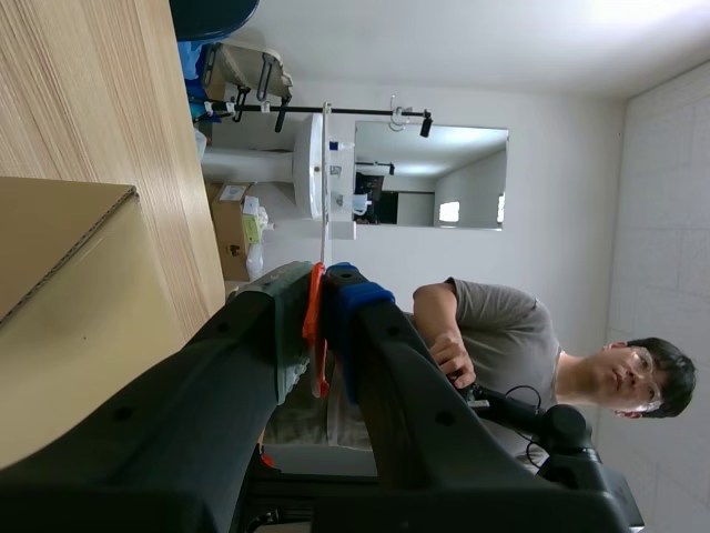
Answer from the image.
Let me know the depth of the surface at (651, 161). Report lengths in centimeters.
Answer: From the viewpoint of this photo, the surface at (651, 161) is 215.1 cm away.
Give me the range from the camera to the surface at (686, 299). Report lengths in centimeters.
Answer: Looking through the camera, the surface at (686, 299) is about 191.4 cm away.
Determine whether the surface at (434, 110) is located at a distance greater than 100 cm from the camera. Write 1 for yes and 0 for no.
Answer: 1
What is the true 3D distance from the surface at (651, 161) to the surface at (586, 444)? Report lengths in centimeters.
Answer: Straight-line distance, the surface at (651, 161) to the surface at (586, 444): 182.2 cm.
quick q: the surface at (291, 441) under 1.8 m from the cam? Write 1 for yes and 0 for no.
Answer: 1
